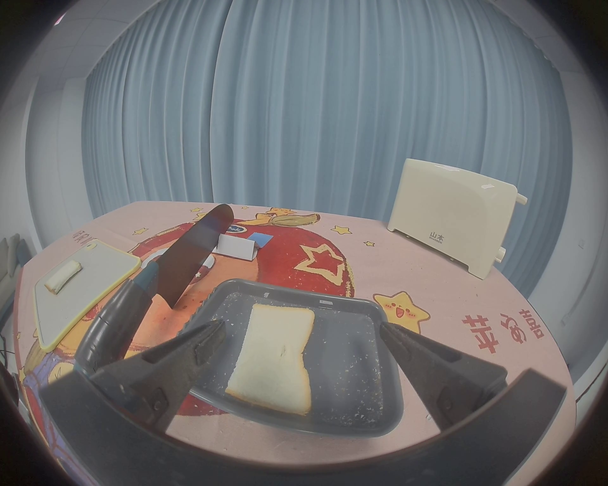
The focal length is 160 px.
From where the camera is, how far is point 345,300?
0.144 meters

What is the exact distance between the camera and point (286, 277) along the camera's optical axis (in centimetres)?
18.7

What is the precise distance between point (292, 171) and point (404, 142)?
0.618 metres

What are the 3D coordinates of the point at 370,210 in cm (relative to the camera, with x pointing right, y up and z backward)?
(37.5, 18.3, -87.9)

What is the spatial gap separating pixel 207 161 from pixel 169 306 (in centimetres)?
105.3

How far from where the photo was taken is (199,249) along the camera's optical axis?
16.5cm

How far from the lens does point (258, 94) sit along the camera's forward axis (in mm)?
685

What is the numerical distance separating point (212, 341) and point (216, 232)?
0.490 feet

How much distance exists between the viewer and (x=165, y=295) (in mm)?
117

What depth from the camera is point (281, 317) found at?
118 mm

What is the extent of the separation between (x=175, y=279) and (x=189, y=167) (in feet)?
3.793

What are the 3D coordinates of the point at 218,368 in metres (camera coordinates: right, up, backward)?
(-0.058, -0.086, -0.088)

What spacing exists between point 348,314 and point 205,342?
11.7 cm

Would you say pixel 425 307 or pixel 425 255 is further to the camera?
pixel 425 255

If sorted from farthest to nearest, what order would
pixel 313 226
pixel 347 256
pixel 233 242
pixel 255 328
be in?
pixel 313 226 → pixel 347 256 → pixel 233 242 → pixel 255 328

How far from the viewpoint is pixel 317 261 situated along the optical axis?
0.725ft

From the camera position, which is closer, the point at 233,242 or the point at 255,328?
the point at 255,328

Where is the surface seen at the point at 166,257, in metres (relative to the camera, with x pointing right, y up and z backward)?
(-0.111, -0.011, -0.110)

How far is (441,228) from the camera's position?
238mm

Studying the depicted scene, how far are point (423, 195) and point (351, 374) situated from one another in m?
0.308

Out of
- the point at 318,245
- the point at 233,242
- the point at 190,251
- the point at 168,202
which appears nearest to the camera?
the point at 190,251

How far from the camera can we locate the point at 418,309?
14.7 cm

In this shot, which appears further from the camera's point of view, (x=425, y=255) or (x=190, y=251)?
(x=425, y=255)
